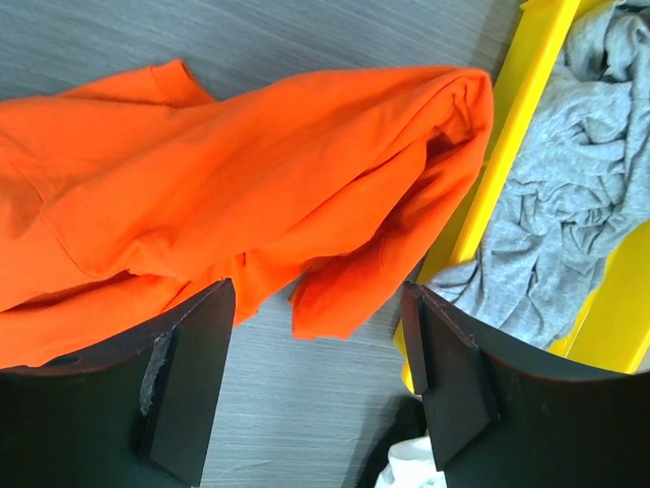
[request] How far must you still advance to be level with the yellow bin at pixel x=610, y=336?
Options: 21.5 centimeters | 10.5 centimeters
[reply] 10.5 centimeters
[request] What direction, left or right, puts the gripper in line with the orange cloth at pixel x=147, y=190?
Options: right | left
[reply] left
[request] From the fingertips, how far forward (along the gripper axis) is the orange cloth at pixel x=147, y=190?
Options: 7.2 centimeters | 14.6 centimeters
[reply] 7.2 centimeters
[request] Horizontally speaking, is the yellow bin at pixel x=610, y=336 right of the tool tip?
Options: No | Yes
[reply] Yes
